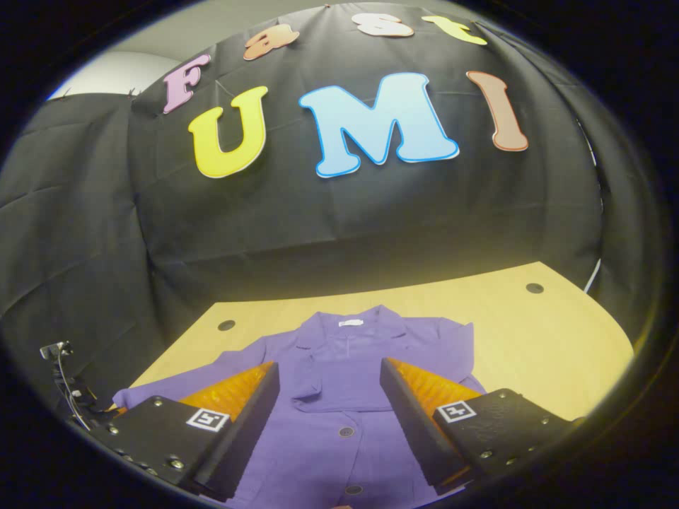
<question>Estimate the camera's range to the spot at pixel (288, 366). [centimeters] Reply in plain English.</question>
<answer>The distance from the camera to the spot at pixel (288, 366) comes out to 34.4 centimetres.</answer>
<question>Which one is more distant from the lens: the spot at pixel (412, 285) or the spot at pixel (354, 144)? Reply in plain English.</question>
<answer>Of the spot at pixel (412, 285) and the spot at pixel (354, 144), the more distant from the viewpoint is the spot at pixel (412, 285).</answer>
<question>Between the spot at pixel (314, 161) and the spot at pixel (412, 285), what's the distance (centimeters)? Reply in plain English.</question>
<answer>A string stretched from the spot at pixel (314, 161) to the spot at pixel (412, 285) would measure 45.5 centimetres.</answer>
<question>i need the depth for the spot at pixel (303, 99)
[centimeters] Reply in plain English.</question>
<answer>The spot at pixel (303, 99) has a depth from the camera of 46.3 centimetres.</answer>
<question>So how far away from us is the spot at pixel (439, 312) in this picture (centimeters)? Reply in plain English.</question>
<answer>Measured from the camera, the spot at pixel (439, 312) is 46.2 centimetres away.</answer>
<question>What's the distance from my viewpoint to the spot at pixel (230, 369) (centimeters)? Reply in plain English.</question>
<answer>Seen from the camera, the spot at pixel (230, 369) lies at a depth of 34.4 centimetres.</answer>
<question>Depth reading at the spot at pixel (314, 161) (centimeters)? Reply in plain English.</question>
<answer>Looking through the camera, the spot at pixel (314, 161) is about 52.4 centimetres away.</answer>
